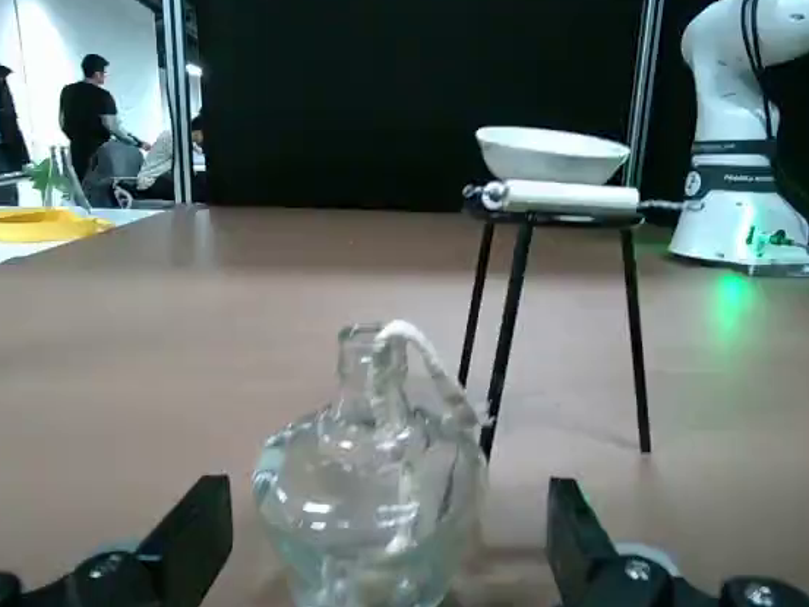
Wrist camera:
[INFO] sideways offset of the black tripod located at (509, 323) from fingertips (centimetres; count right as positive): +4
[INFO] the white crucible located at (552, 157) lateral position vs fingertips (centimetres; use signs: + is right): +6
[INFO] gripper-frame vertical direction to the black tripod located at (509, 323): up
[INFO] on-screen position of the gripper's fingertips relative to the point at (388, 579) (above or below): above
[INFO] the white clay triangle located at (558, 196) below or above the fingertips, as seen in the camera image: above
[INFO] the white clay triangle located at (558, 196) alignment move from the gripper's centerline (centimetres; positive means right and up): (+6, +8)
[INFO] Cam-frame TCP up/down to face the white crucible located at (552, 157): up
